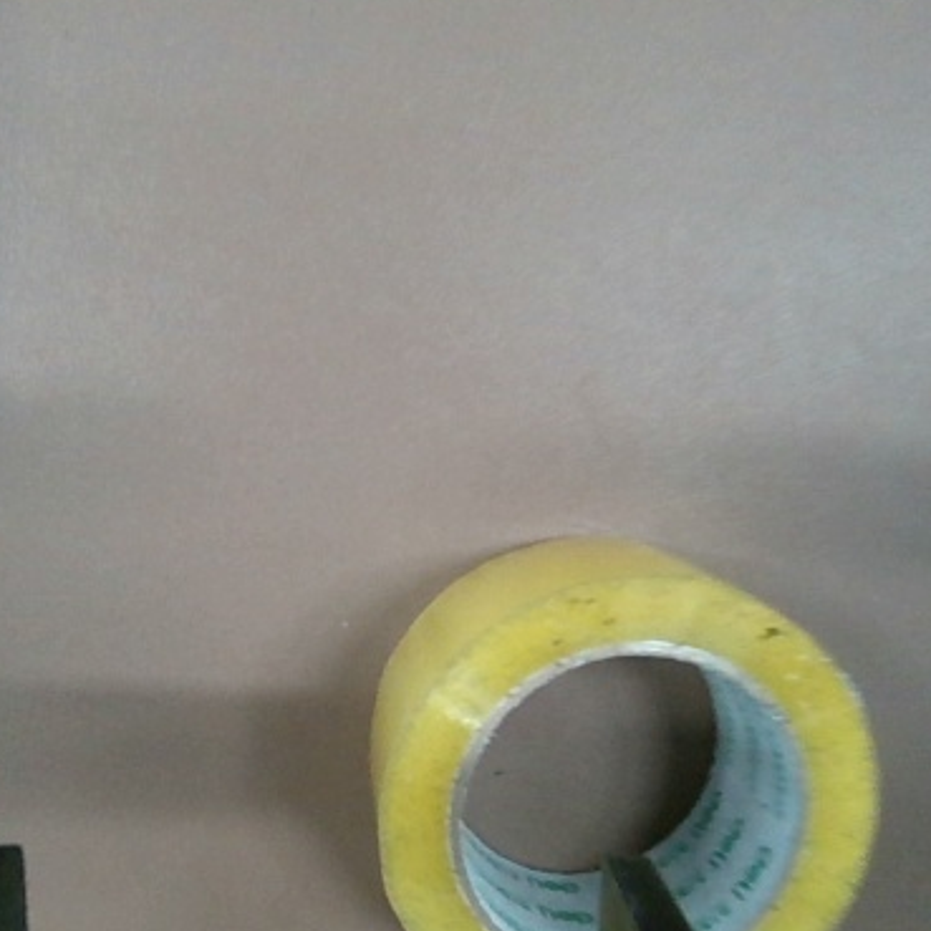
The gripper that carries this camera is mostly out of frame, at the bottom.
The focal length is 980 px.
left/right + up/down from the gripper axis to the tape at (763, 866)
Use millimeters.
right by 102 mm, down by 21 mm
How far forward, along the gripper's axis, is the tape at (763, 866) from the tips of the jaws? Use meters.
0.064 m
